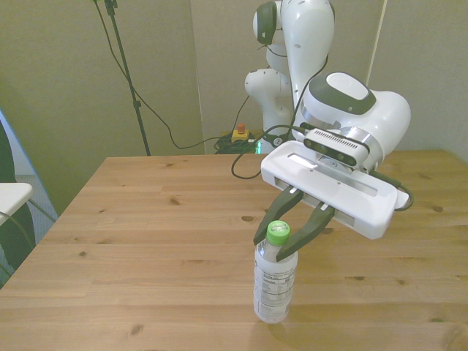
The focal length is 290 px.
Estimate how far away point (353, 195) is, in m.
0.374
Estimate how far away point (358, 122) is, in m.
0.437
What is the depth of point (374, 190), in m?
0.376
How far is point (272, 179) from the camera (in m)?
0.447
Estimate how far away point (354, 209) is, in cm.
35.9
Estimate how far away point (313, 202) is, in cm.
41.6
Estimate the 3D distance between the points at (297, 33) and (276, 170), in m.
0.332
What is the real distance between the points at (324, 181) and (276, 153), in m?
0.093
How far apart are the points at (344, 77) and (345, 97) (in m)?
0.046
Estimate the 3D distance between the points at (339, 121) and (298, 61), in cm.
22.8
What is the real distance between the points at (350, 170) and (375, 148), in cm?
5.1
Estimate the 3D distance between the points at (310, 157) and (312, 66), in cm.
27.7
